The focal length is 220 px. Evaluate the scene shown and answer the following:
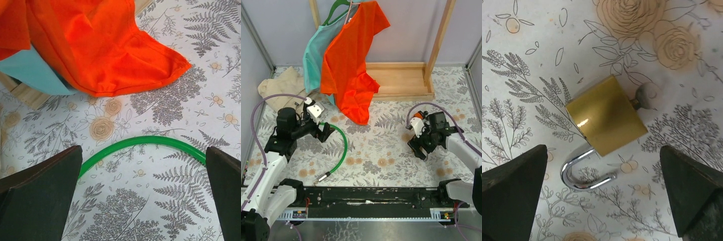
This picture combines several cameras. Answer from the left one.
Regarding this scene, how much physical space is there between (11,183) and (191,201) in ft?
0.837

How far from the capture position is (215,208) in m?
0.274

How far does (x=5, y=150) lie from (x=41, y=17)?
252 millimetres

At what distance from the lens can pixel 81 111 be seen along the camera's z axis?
0.368 meters

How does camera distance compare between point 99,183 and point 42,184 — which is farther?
point 99,183

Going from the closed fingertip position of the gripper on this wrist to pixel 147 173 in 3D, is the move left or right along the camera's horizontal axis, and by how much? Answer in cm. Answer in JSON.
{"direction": "right", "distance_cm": 2.4}

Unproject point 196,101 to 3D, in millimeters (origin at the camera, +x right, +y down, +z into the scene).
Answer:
(120, -31, 329)

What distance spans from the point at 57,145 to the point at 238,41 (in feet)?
1.148

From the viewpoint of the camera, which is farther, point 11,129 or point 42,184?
point 11,129

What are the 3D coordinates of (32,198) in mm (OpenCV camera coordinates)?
(-35, 31, 91)

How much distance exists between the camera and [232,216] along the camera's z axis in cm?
9.9

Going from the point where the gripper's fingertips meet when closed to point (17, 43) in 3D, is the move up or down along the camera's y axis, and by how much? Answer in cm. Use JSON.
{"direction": "up", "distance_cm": 7.6}

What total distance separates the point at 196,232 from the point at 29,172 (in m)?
0.252

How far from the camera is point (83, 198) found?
0.319 meters

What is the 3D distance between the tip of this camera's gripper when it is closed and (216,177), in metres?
0.050

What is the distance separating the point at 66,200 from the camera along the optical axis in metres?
0.126

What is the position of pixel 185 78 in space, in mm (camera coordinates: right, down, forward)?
(108, -68, 346)

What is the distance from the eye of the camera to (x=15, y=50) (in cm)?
17.9

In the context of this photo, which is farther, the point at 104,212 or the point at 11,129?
the point at 11,129

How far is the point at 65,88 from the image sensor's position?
11.76 inches

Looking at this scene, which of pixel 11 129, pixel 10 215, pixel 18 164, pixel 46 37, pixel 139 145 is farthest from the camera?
pixel 11 129

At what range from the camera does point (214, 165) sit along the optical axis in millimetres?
125

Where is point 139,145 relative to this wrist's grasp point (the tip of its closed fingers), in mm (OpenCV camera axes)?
(14, 18, 178)

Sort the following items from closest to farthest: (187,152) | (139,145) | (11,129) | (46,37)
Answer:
(46,37) < (187,152) < (139,145) < (11,129)

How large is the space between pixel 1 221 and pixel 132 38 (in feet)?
1.175

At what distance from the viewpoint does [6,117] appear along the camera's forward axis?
0.395 meters

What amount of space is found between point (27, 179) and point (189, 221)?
0.826 ft
